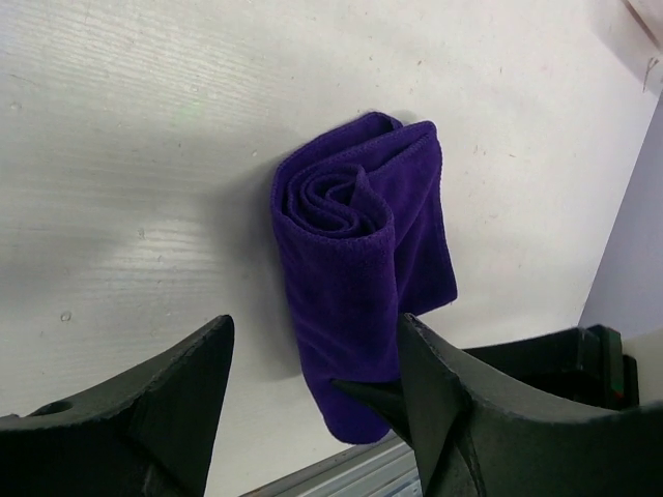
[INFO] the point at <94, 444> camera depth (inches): 2.4
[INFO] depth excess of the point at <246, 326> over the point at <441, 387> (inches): 5.8
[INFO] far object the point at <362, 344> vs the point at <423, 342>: point at <362, 344>
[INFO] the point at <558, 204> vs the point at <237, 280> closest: point at <237, 280>
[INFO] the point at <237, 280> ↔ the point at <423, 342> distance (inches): 5.5
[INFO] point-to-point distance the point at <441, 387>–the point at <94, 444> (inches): 2.6
